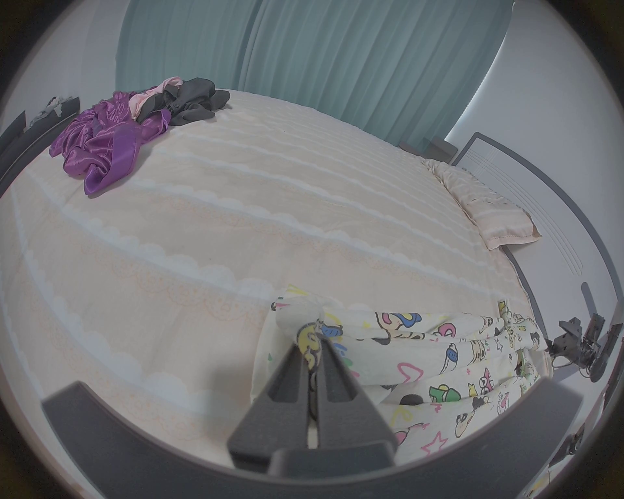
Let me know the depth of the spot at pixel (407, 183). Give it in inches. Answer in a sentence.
The distance from the camera to the spot at pixel (407, 183) comes out to 16.3 inches.

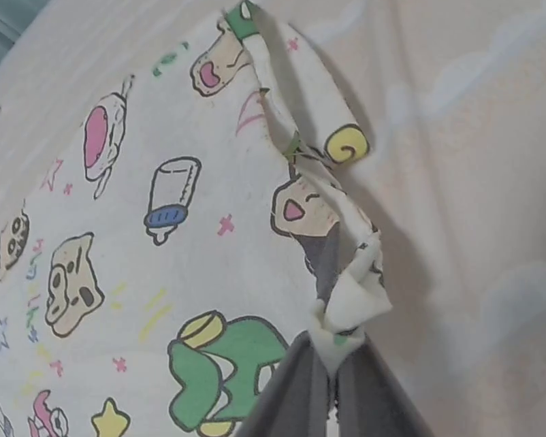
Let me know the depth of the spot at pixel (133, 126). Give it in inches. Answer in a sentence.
The distance from the camera to the spot at pixel (133, 126) comes out to 6.3 inches.

